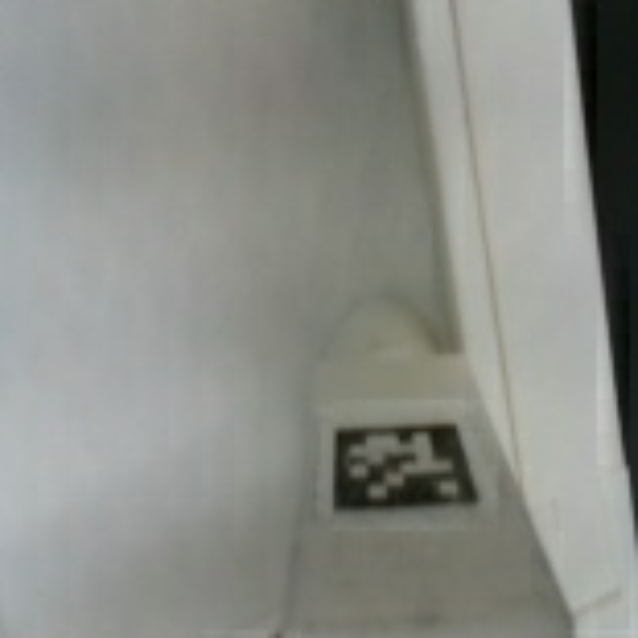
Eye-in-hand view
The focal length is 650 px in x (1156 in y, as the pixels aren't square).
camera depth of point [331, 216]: 150 mm.
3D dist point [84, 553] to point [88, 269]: 40 mm.
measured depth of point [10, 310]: 156 mm.
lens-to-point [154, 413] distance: 158 mm.
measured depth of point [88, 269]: 154 mm.
